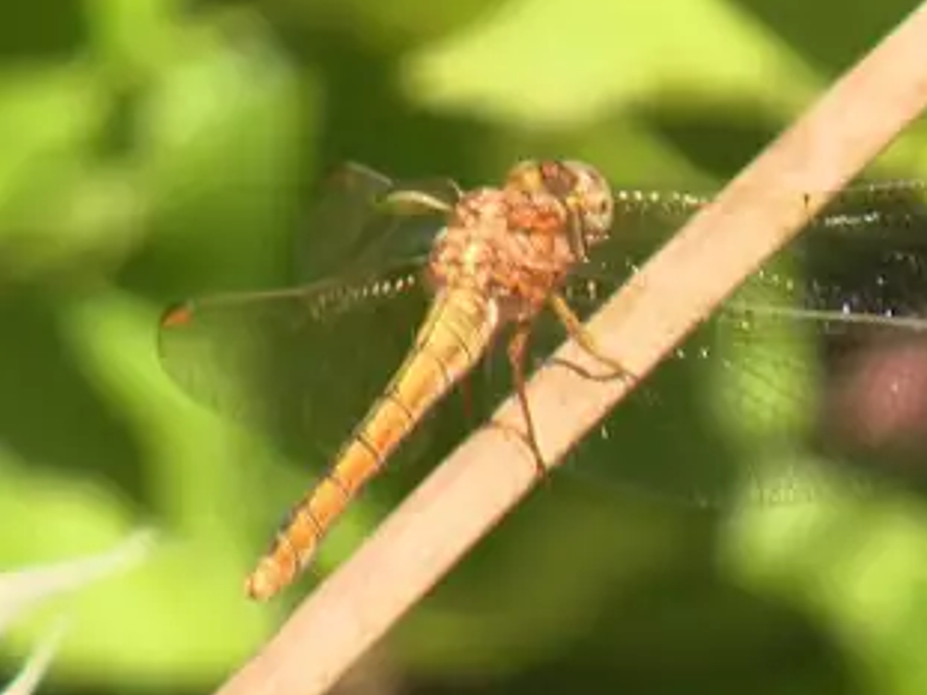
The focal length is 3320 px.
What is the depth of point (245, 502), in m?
0.25
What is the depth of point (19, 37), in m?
0.24
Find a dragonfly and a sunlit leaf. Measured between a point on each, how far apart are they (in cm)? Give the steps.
Dragonfly: pixel (579, 252), depth ≈ 22.1 cm
Sunlit leaf: pixel (612, 31), depth ≈ 22.4 cm
Difference across the image ≈ 1.5 cm
Depth difference = 22.4 - 22.1 = 0.3 cm
Distance = sqrt(difference across the image^2 + depth difference^2) = sqrt(1.5^2 + 0.3^2) = 1.5 cm
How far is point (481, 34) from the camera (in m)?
0.23
